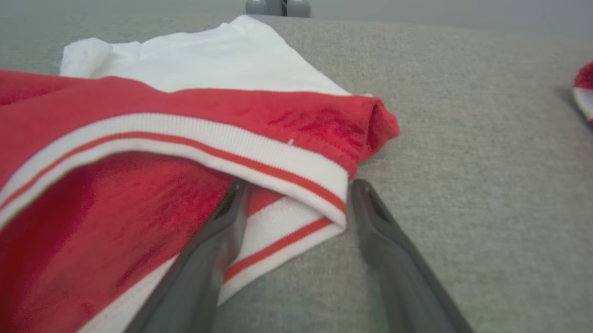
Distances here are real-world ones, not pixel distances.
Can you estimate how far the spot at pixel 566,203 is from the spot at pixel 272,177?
11.3 cm

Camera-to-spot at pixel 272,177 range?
8.4 cm

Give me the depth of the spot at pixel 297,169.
8.6 cm

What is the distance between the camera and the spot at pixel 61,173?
7.4 cm

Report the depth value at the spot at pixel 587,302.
7.5 cm

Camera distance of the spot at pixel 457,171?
10.3 cm

